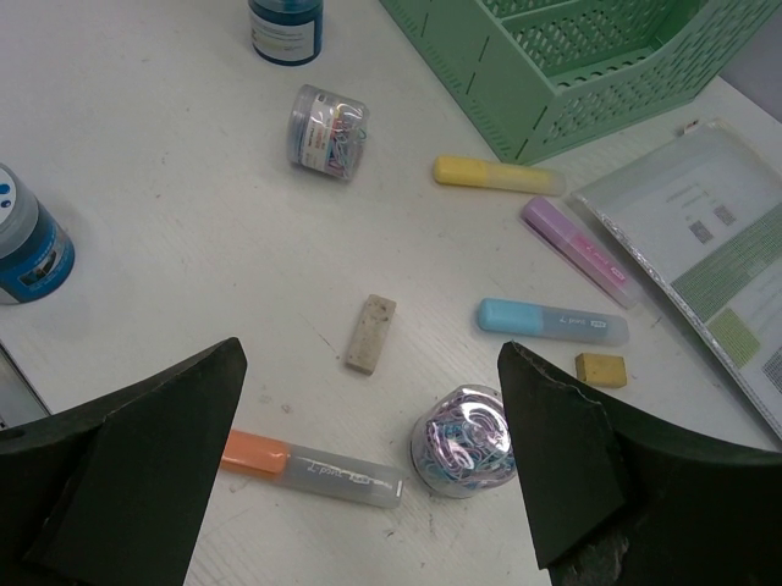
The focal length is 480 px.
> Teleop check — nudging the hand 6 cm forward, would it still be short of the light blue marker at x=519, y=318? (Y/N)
Y.
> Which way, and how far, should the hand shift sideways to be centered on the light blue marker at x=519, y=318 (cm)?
Right by 9.8 cm.
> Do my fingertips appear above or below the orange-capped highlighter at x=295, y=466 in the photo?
Above.
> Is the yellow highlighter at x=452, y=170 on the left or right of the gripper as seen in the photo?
Right.
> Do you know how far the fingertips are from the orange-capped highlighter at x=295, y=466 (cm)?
16.4 cm.
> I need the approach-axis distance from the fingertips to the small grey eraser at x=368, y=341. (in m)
0.103 m.
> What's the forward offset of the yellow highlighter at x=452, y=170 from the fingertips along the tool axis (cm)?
25.1 cm.
